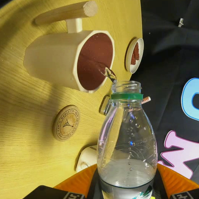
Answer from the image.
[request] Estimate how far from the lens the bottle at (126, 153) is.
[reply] About 9.1 cm.
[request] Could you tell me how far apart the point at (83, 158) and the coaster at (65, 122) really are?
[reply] About 15.5 cm.
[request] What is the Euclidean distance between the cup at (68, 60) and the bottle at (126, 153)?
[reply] About 10.6 cm.
